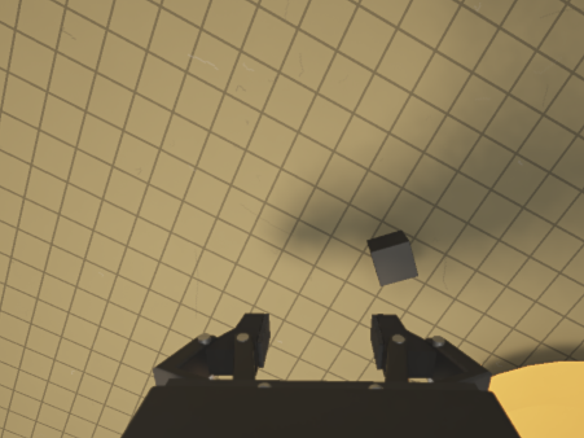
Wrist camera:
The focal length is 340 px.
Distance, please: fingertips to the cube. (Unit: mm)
71
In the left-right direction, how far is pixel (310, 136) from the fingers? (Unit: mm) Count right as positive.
-7
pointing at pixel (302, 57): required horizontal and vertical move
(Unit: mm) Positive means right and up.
-11, 117
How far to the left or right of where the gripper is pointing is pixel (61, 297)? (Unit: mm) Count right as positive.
-188
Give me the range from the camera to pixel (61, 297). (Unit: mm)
250
